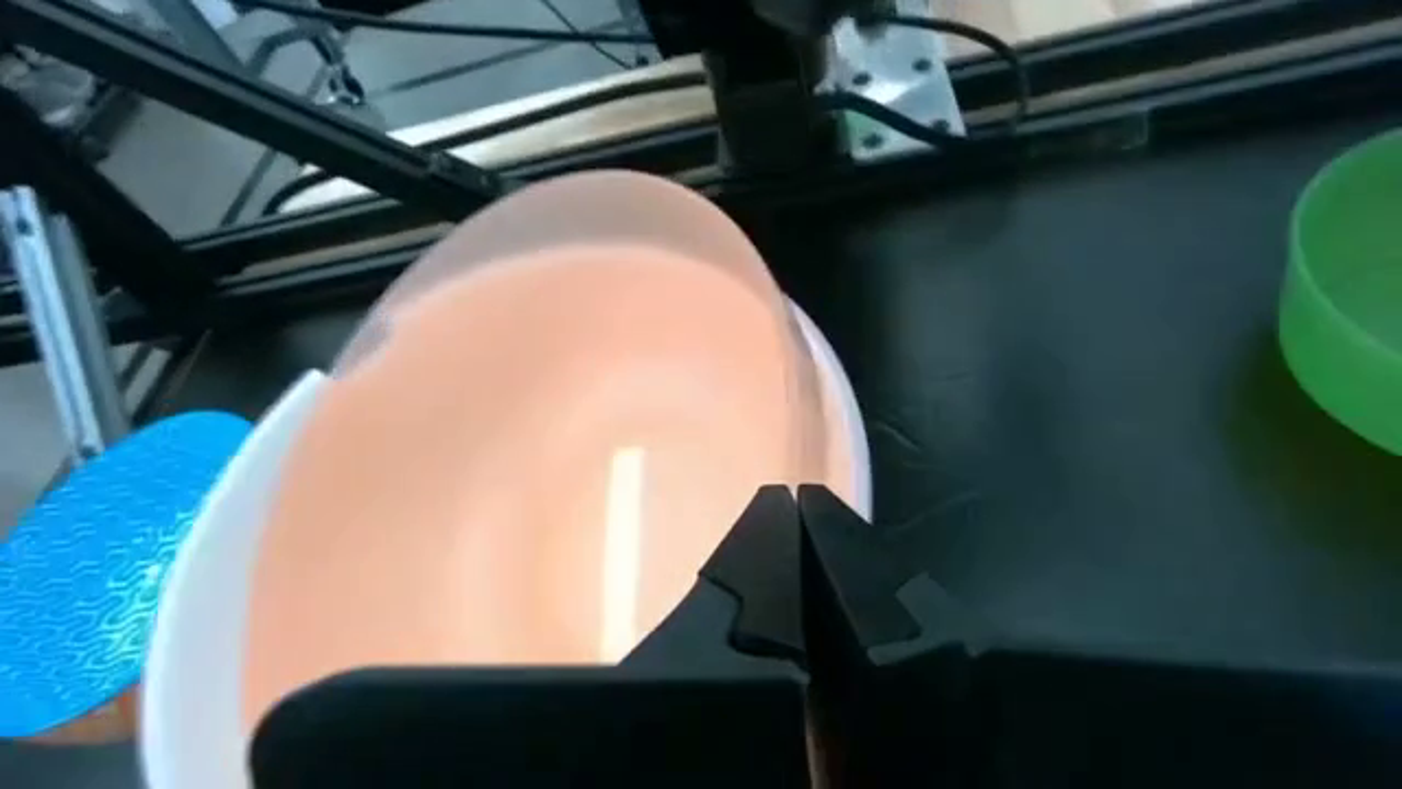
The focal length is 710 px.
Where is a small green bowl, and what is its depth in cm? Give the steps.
Location: (1365, 294)
Edges: (1340, 156), (1340, 421)
Size in the image = 421 - 156 = 265 px
Actual size: about 8.7 cm
Distance = focal length * actual size / size in the image = 710 * 8.7 / 265 = 23.3 cm
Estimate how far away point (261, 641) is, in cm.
17.8
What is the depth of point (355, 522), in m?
0.207
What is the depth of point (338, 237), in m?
0.430
